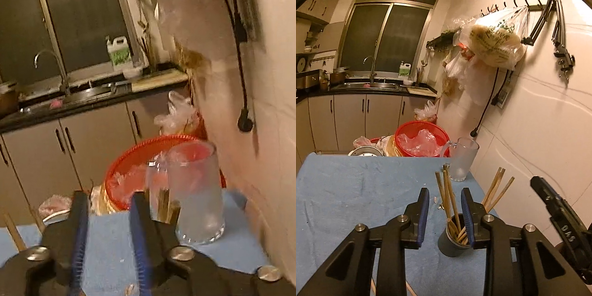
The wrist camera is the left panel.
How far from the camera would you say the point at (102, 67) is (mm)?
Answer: 1972 millimetres
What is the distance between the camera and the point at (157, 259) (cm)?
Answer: 8.4 centimetres
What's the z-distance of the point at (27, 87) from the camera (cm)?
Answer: 202.0 centimetres
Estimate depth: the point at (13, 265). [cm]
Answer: 7.1 centimetres
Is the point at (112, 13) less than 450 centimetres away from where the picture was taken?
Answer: Yes
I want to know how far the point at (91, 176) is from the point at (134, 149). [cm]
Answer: 71.4 centimetres
